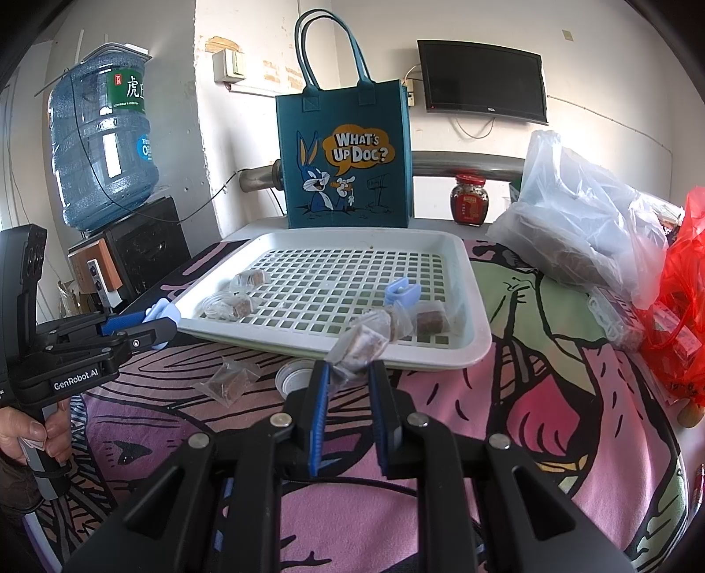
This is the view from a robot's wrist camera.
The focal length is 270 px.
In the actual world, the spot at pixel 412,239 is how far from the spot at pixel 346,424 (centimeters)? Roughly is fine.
28 cm
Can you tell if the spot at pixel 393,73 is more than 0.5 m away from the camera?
Yes
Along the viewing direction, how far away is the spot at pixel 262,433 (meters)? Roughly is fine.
0.07 m
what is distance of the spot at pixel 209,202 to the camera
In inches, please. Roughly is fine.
21 in
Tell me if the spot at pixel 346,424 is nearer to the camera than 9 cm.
No
